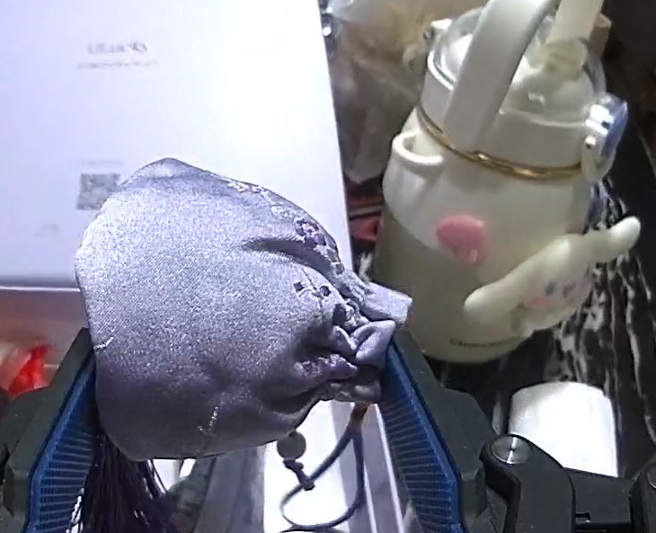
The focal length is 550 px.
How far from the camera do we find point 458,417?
9.0cm

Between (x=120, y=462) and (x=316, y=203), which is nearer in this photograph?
(x=120, y=462)

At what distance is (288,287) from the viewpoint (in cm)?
9.8

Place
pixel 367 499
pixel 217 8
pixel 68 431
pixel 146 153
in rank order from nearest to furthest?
pixel 68 431, pixel 367 499, pixel 146 153, pixel 217 8

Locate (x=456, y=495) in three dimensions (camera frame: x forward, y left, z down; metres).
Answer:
(0.075, -0.019, 0.034)

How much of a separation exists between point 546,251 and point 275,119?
0.139 metres

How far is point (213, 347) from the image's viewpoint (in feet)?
0.297

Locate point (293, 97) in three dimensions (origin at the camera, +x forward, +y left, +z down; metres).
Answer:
(0.264, 0.016, -0.083)

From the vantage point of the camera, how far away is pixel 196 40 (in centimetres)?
27.0

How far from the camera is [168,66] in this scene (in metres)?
0.262

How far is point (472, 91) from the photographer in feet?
0.595

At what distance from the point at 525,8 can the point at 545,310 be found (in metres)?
0.121

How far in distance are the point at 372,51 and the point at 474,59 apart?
0.502 ft

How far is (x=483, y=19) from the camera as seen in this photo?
166 mm

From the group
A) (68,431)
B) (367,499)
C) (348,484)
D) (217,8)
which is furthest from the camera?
(217,8)

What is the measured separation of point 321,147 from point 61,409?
194 mm

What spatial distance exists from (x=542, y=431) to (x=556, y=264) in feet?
0.243

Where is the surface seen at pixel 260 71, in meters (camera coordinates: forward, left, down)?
(0.268, 0.033, -0.099)

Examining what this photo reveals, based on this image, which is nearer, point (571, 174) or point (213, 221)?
point (213, 221)

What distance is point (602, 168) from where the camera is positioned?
20.3cm

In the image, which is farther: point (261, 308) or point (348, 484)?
point (348, 484)

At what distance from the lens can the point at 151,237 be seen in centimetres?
9.6

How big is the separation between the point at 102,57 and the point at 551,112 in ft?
0.724
